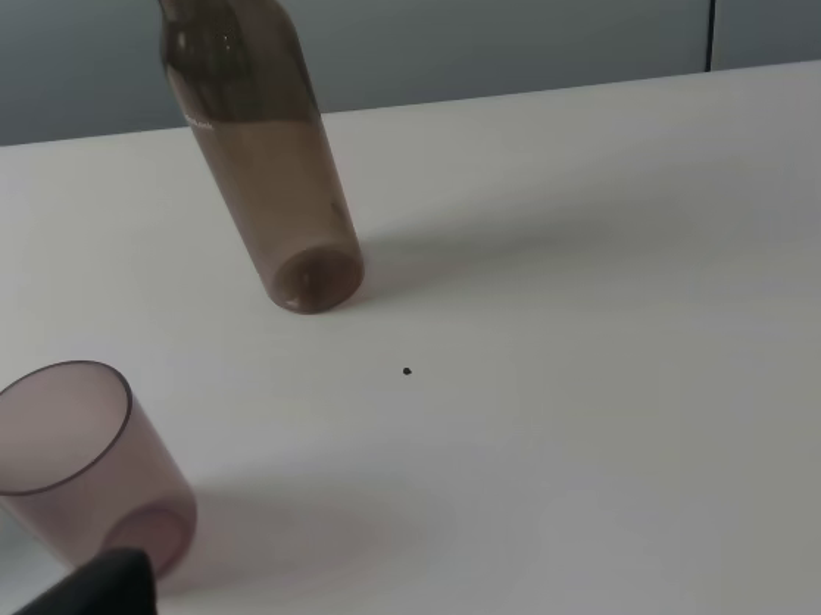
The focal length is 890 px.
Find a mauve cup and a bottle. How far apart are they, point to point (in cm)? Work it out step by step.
Mauve cup: pixel (93, 483), depth ~ 33.3 cm
Bottle: pixel (230, 49), depth ~ 40.0 cm
Gap in the image plane ~ 18.5 cm
Depth gap = 40.0 - 33.3 = 6.7 cm
Distance = sqrt(gap in the image plane**2 + depth gap**2) = sqrt(18.5**2 + 6.7**2) = 19.7 cm
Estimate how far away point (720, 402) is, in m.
0.44
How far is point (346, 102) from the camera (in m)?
0.81
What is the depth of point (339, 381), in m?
0.48
